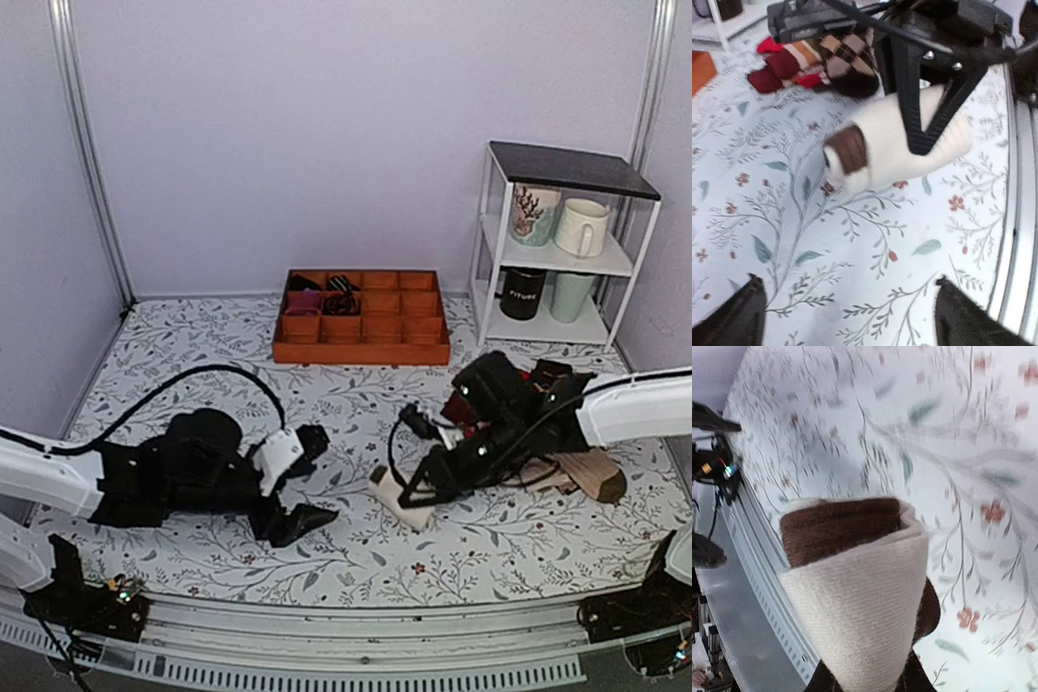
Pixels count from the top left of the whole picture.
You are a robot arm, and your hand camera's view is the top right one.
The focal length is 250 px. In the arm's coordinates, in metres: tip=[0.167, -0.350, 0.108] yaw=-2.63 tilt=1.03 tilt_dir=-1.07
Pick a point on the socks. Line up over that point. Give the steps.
Socks: at (887, 144)
Where the gripper would land: (848, 304)
Offset right in the picture ~ 0.022 m
Offset up in the picture ~ 0.082 m
Picture right, in the arm's axes = (cos(yaw), sin(yaw)) = (cos(-2.63), sin(-2.63)) = (-0.872, -0.490)
Picture up, in the arm's axes = (-sin(yaw), cos(yaw)) = (0.490, -0.872)
Move = offset right * picture right + offset up * picture up = 0.022 * (-0.872, -0.490) + 0.082 * (0.490, -0.872) = (0.021, -0.082) m
Goal = tip + move = (0.167, -0.350) + (0.021, -0.082) = (0.188, -0.432) m
Distance to move = sqrt(0.021**2 + (-0.082)**2) = 0.085 m
Lined up already (within 0.02 m)? 0.085 >= 0.02, so no
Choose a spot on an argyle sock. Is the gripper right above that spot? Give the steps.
Argyle sock: at (851, 60)
Where the gripper would land: (848, 304)
Offset right in the picture ~ 0.005 m
Offset up in the picture ~ 0.286 m
Picture right, in the arm's axes = (cos(yaw), sin(yaw)) = (cos(-2.63), sin(-2.63)) = (-0.872, -0.490)
Picture up, in the arm's axes = (-sin(yaw), cos(yaw)) = (0.490, -0.872)
Move = offset right * picture right + offset up * picture up = 0.005 * (-0.872, -0.490) + 0.286 * (0.490, -0.872) = (0.136, -0.252) m
Goal = tip + move = (0.167, -0.350) + (0.136, -0.252) = (0.303, -0.602) m
Distance to move = sqrt(0.136**2 + (-0.252)**2) = 0.286 m
Lined up (within 0.02 m)? 0.286 >= 0.02, so no
